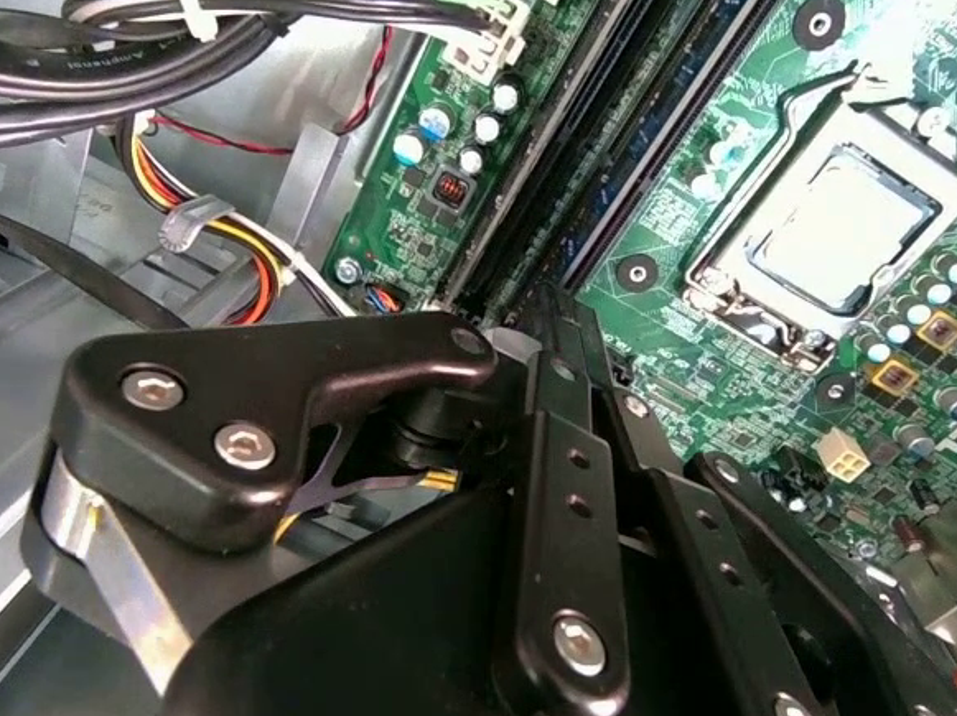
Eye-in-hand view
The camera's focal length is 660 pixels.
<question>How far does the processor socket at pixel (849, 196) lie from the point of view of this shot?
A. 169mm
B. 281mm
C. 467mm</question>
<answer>A</answer>
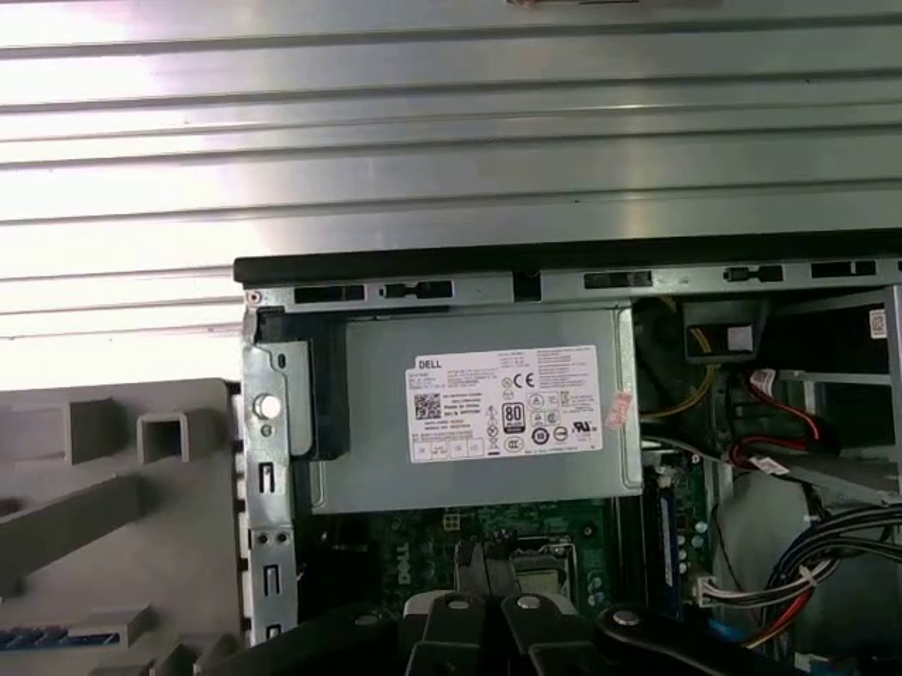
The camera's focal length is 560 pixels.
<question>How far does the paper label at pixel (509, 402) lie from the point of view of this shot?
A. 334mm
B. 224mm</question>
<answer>B</answer>
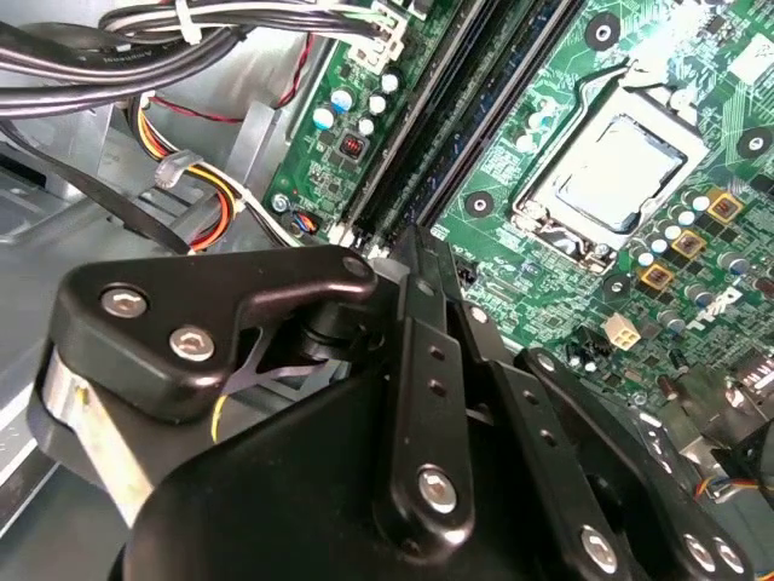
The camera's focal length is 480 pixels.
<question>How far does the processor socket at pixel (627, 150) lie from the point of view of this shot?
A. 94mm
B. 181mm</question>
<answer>B</answer>
